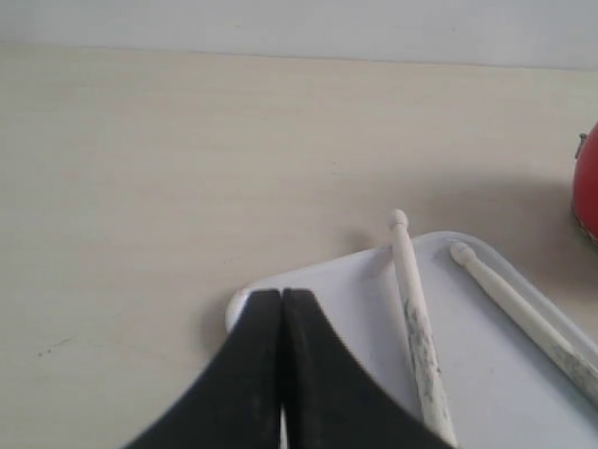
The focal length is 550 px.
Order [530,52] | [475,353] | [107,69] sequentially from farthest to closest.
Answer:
[530,52], [107,69], [475,353]

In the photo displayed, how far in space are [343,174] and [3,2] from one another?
44.4 cm

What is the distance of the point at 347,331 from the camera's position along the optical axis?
1.101ft

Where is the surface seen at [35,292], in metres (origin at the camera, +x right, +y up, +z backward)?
(-0.162, -0.042, -0.343)

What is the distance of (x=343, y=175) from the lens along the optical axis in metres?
0.467

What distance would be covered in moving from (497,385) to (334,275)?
0.113 m

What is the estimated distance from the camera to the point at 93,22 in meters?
0.621

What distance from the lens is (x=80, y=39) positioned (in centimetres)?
63.4

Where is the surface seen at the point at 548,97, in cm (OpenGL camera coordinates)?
(27.2, 13.9, -61.4)

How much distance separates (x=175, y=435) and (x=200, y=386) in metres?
0.013

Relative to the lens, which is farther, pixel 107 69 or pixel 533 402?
pixel 107 69

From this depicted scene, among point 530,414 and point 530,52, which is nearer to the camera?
point 530,414

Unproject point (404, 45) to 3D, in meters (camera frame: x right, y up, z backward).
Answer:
(0.125, 0.213, -0.656)

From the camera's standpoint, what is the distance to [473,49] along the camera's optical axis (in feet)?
2.175

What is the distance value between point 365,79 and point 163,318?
15.52 inches

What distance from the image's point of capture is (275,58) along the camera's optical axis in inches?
25.69

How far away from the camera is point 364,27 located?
640mm

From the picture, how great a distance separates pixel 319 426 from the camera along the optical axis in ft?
0.234

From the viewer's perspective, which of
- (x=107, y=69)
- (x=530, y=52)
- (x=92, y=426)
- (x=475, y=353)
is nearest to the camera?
(x=92, y=426)

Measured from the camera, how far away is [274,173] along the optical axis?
463 mm

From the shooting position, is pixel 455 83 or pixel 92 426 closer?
pixel 92 426

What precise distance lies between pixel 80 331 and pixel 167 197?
134mm

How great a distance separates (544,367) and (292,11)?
460mm
